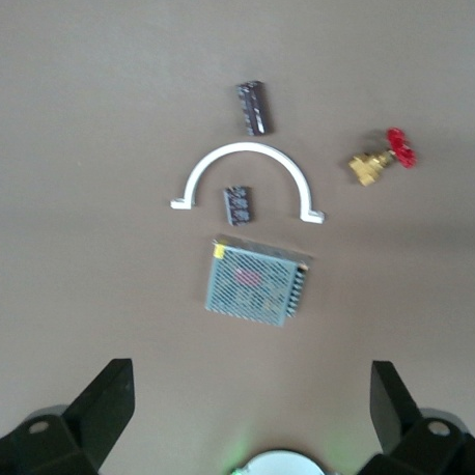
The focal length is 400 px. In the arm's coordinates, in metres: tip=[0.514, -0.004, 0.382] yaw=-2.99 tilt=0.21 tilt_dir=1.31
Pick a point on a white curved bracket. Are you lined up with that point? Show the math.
White curved bracket: at (307, 215)
Going straight down, the gripper lands at: (293, 197)
Offset right in the image ≈ 0.019 m
Offset up in the image ≈ -0.019 m
Image right, in the arm's axes = (cos(yaw), sin(yaw)) = (cos(-2.99), sin(-2.99)) = (-0.989, -0.151)
Image up, in the arm's axes = (-sin(yaw), cos(yaw)) = (0.151, -0.989)
Move = offset right × image right + offset up × image up = 0.019 × (-0.989, -0.151) + (-0.019) × (0.151, -0.989) = (-0.022, 0.016) m
New position = tip + move = (0.514, -0.004) + (-0.022, 0.016) = (0.492, 0.012) m
Length of the move = √((-0.022)² + 0.016²) = 0.027 m
Lined up (within 0.02 m)? 0.027 ≥ 0.02, so no
